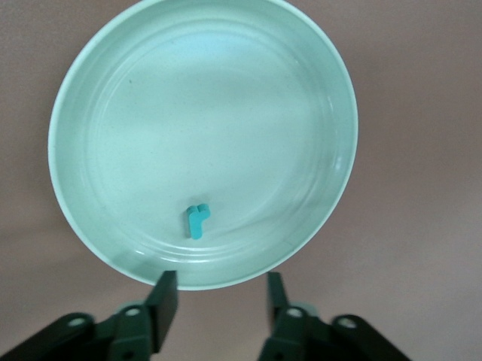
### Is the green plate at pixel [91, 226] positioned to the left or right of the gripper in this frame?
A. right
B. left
B

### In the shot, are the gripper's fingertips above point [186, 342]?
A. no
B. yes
B

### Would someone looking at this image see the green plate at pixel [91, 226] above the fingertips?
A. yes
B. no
A

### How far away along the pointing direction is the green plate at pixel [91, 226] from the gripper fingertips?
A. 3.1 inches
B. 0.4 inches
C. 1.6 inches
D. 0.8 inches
D

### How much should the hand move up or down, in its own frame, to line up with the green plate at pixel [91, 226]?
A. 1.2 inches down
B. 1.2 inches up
B

